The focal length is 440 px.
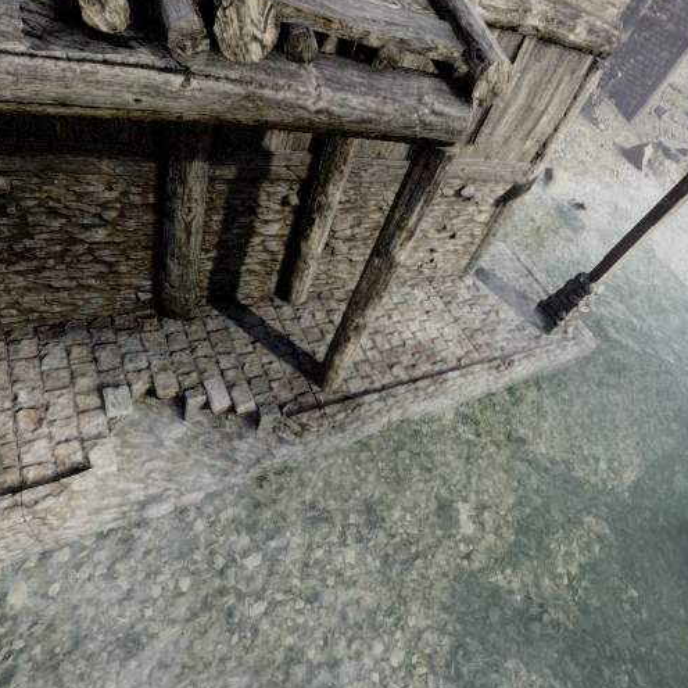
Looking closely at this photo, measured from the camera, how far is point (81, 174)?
5307 mm

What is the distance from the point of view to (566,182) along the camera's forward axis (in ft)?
51.2

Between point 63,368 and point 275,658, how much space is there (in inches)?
200

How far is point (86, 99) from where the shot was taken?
273 cm

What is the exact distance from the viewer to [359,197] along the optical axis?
24.8 feet

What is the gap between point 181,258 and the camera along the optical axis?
6556mm

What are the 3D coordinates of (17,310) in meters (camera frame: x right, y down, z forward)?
(-4.55, -0.48, 6.49)

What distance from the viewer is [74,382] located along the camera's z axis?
6504 millimetres

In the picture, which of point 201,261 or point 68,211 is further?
point 201,261

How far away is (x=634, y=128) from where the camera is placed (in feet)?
64.0

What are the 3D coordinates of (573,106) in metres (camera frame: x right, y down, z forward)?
(4.22, -4.36, 7.84)

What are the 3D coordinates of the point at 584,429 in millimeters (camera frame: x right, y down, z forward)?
(5826, 2052, 10404)

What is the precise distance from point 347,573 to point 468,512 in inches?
102

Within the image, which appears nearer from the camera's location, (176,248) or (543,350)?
(176,248)

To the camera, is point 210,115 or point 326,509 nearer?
point 210,115

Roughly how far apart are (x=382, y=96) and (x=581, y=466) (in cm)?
929

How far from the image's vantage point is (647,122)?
1994 centimetres

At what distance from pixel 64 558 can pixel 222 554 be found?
6.83 feet

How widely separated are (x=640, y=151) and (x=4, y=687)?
23921 millimetres

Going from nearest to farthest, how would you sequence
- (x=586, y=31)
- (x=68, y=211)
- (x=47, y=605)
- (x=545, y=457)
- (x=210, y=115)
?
(x=210, y=115), (x=68, y=211), (x=47, y=605), (x=586, y=31), (x=545, y=457)

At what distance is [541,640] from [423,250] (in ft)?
25.0

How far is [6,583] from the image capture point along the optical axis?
6088mm

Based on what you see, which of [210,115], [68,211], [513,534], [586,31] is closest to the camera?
[210,115]
